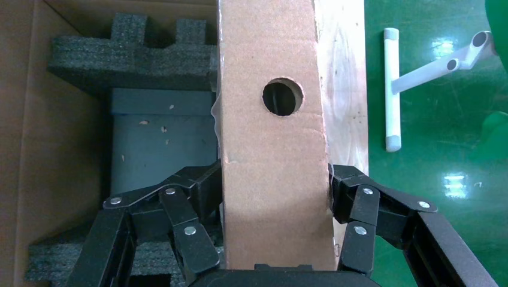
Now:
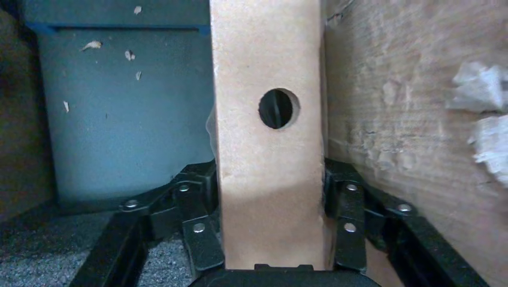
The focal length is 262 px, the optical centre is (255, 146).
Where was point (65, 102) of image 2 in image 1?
[123, 155]
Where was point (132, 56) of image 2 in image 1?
[165, 130]
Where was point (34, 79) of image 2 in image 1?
[108, 141]
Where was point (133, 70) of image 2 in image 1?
[164, 138]
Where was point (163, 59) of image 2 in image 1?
[183, 132]
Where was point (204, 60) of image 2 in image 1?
[208, 133]
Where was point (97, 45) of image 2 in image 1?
[146, 123]
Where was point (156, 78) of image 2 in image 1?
[178, 143]
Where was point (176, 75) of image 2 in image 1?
[190, 141]
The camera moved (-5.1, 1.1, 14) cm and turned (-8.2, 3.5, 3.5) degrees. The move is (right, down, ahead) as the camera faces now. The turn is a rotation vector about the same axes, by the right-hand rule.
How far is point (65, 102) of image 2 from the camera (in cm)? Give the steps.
Match in image 1: (123, 155)
Lens distortion: small
With the camera's turn undone = (123, 155) rotated by (8.2, -3.5, -3.5) degrees = (101, 126)
Parallax in x = 101 - 65 = 36 px
Pixels from centre = 101 - 255 = -154 px
Depth = (focal length * move right - pixels from centre * move ahead) / parallax = (262 * (-5.1) - (-154) * 14) / 36 = (-1336.2 - (-2156)) / 36 = 819.8 / 36 = 22.8 cm
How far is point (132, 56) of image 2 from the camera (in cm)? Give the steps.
Match in image 1: (165, 130)
Lens distortion: small
With the camera's turn undone = (165, 130) rotated by (8.2, -3.5, -3.5) degrees = (143, 97)
Parallax in y = 97 - 56 = 41 px
Pixels from centre = 97 - 146 = -49 px
Depth = (focal length * move down - pixels from centre * move ahead) / parallax = (262 * 1.1 - (-49) * 14) / 41 = (288.2 - (-686)) / 41 = 974.2 / 41 = 23.8 cm
